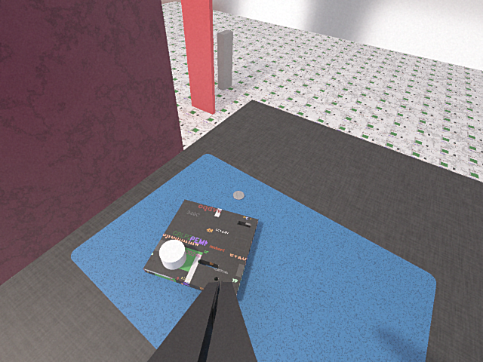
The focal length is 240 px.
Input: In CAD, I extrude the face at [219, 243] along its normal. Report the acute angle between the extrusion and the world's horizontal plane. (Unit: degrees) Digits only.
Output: 90
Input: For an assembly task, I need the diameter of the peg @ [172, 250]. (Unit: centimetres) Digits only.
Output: 3.3
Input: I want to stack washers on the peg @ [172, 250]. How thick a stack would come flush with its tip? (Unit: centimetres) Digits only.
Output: 2.2
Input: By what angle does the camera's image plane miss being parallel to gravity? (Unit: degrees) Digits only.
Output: 46
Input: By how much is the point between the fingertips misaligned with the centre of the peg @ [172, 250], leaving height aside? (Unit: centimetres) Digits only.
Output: 13.3
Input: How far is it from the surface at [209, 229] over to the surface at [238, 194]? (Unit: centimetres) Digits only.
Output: 9.3
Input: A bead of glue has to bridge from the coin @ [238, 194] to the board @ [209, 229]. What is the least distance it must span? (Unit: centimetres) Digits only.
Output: 3.7
